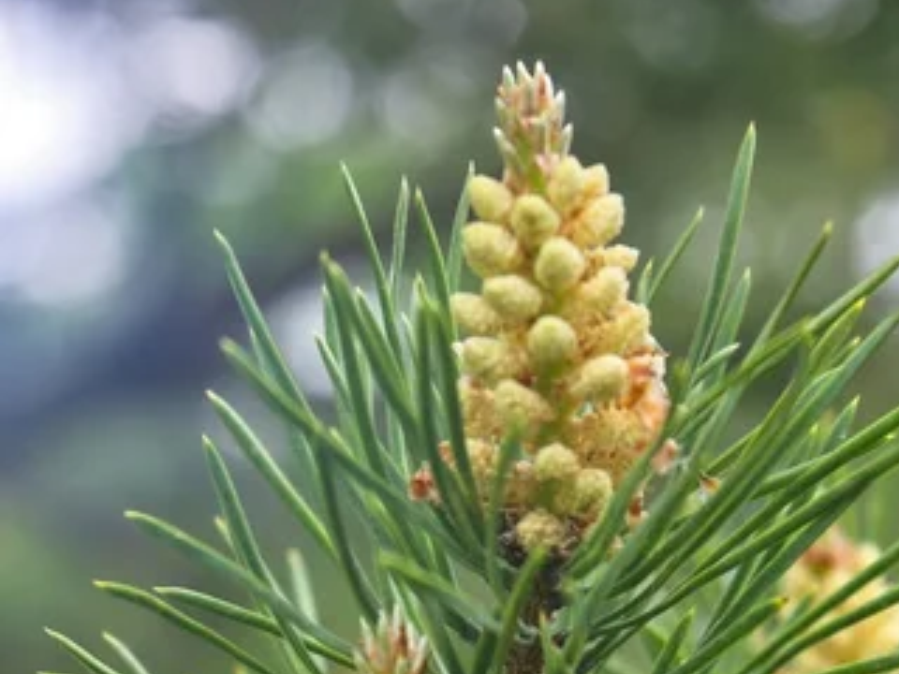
In real life, the yellow pine cone at (554,329) is about 4 centimetres long.
